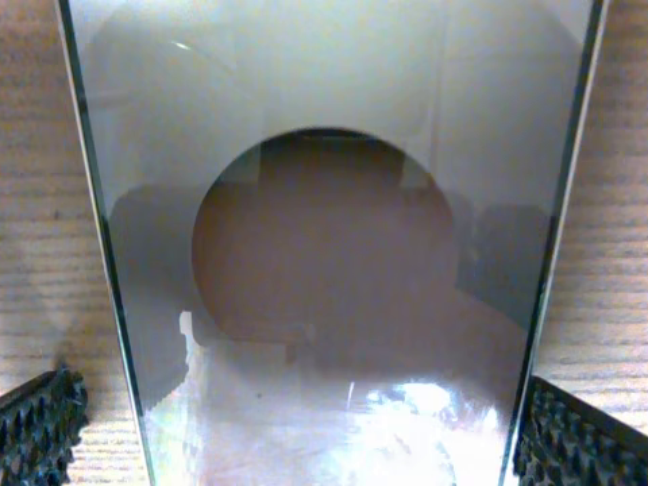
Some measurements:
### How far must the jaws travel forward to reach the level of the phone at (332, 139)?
0.007m

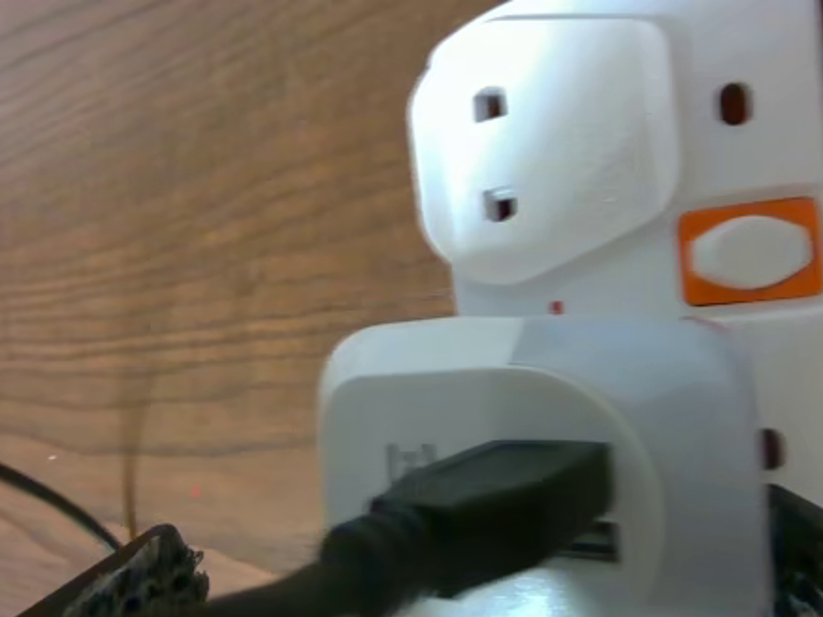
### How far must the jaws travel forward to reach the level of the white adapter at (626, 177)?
0.030m

